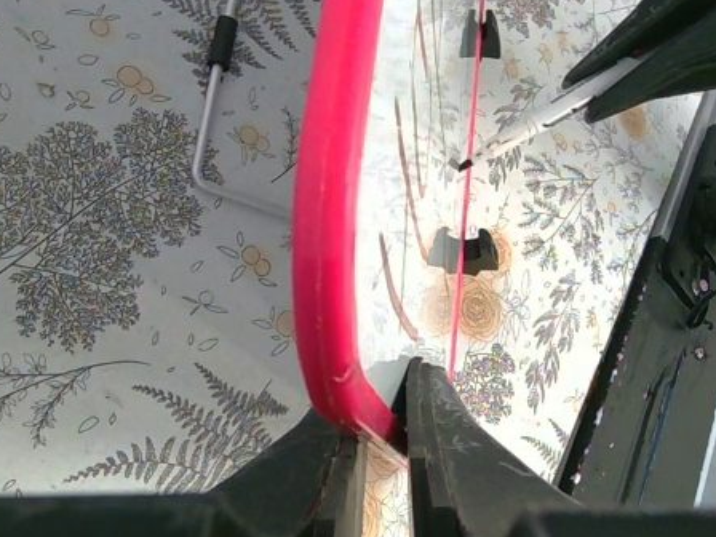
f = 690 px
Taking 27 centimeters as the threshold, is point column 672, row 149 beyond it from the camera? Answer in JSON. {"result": true}
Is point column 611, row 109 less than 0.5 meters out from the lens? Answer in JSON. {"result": true}
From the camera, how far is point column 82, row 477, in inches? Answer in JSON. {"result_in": 10.6}
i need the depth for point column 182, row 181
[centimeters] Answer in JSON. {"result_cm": 32.0}
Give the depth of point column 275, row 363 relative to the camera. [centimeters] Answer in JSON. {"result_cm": 32.4}
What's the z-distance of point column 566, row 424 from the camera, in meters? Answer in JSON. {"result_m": 0.430}
